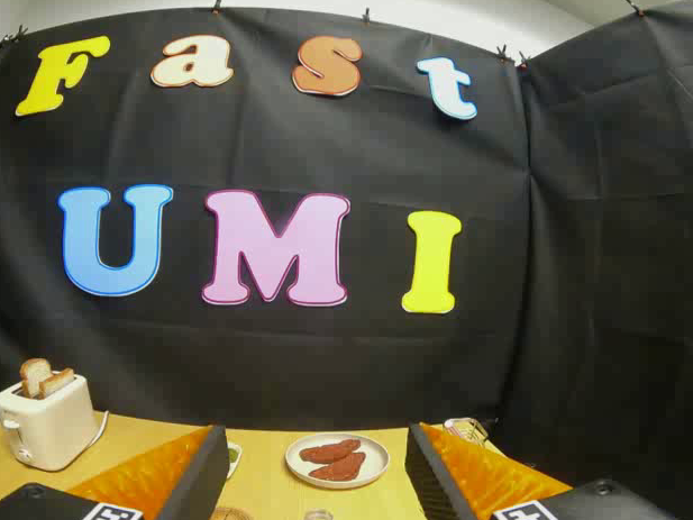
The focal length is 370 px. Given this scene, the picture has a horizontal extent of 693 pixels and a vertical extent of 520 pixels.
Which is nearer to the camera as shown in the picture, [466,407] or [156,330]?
[156,330]

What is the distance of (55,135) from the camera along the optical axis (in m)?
0.73

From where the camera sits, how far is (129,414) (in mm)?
739

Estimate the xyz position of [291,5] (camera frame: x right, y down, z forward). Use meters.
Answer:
(-0.162, -0.973, 0.922)

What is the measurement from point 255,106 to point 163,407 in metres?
0.91

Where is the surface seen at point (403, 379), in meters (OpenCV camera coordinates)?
(0.151, 0.348, 0.892)

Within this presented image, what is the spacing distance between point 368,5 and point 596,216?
1.09 m

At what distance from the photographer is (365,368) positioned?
34.29 inches

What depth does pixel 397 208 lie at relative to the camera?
0.92 meters

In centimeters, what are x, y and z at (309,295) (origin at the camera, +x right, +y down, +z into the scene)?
(-8.6, 9.6, 85.4)

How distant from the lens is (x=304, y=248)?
860 mm

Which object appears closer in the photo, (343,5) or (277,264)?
(277,264)

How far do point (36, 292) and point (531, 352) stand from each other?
139.7 centimetres

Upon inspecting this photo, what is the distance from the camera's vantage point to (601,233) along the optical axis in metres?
0.82

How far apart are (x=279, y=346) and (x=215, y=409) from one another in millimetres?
248

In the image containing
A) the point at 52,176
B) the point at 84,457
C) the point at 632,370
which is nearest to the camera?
the point at 84,457

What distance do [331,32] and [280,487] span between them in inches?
51.69

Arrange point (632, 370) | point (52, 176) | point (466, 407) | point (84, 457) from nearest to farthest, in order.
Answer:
1. point (84, 457)
2. point (632, 370)
3. point (52, 176)
4. point (466, 407)

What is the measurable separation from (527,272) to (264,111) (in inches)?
35.38

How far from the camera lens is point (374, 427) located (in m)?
0.87

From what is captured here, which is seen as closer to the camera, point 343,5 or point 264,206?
point 264,206

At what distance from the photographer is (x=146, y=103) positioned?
2.608 ft

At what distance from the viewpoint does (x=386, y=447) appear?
65.6cm
